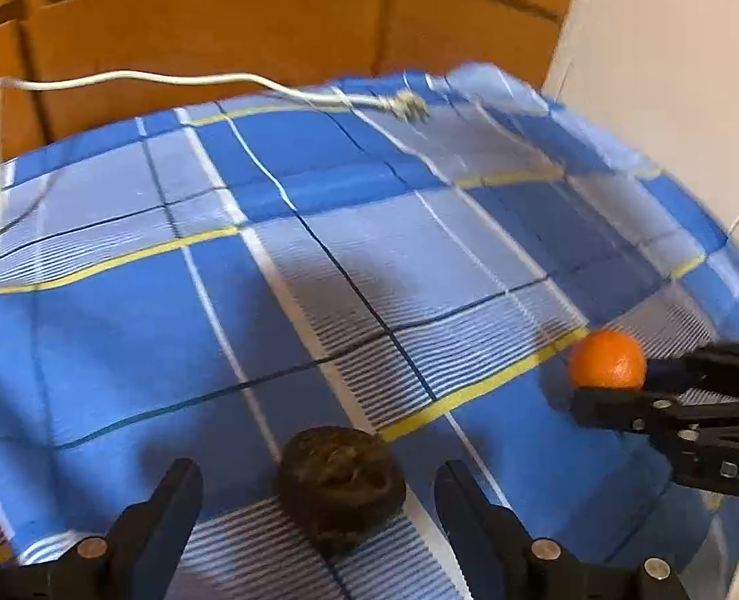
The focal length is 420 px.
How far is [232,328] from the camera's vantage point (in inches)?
7.75

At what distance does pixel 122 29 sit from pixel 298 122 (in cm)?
20.3

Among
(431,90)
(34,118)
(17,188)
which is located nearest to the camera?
(17,188)

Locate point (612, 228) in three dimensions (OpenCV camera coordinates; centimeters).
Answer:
(24.3, -7.7, 35.8)

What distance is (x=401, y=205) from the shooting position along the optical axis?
294 millimetres

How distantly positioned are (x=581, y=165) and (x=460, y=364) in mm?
378

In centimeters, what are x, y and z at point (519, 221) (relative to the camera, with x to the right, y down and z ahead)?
(12.1, -6.5, 31.5)

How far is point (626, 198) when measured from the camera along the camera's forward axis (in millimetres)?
421

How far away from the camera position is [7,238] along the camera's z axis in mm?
205

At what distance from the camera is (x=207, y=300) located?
20.6 cm

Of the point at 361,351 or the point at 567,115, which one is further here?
the point at 567,115

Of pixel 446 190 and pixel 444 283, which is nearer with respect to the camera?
pixel 444 283

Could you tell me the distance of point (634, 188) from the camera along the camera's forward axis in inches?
17.86

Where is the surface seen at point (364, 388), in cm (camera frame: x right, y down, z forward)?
(-0.2, 4.1, 18.8)

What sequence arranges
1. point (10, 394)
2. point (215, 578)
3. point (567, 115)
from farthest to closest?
point (567, 115) > point (10, 394) > point (215, 578)

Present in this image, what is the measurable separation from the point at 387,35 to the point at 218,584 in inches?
21.60

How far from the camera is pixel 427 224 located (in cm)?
28.5

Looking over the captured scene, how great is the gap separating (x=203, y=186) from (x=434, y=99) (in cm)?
32.1

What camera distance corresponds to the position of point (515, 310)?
246mm

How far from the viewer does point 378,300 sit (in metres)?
0.23

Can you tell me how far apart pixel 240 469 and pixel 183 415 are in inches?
1.38

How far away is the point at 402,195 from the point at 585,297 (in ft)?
0.50
